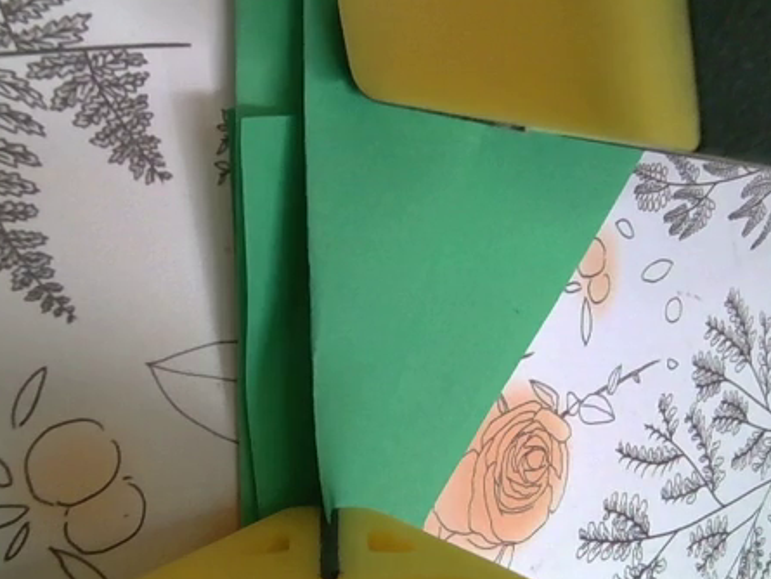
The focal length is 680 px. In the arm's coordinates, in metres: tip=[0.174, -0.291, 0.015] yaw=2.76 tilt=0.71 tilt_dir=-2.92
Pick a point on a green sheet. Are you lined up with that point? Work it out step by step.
Green sheet: pixel (423, 311)
Going straight down, the gripper lands at: (315, 532)
Offset right in the picture: about 0.018 m
Offset up in the picture: about 0.031 m
Picture right, in the arm's axes = (cos(yaw), sin(yaw)) = (cos(2.76), sin(2.76)) = (-0.928, 0.372)
Picture up, in the arm's axes = (-sin(yaw), cos(yaw)) = (-0.372, -0.928)
Move = offset right * picture right + offset up * picture up = 0.018 * (-0.928, 0.372) + 0.031 * (-0.372, -0.928) = (-0.028, -0.022) m
Goal = tip + move = (0.174, -0.291) + (-0.028, -0.022) = (0.146, -0.313) m
Length of the move = sqrt((-0.028)^2 + (-0.022)^2) = 0.036 m
Lined up (within 0.02 m)? 0.036 >= 0.02, so no
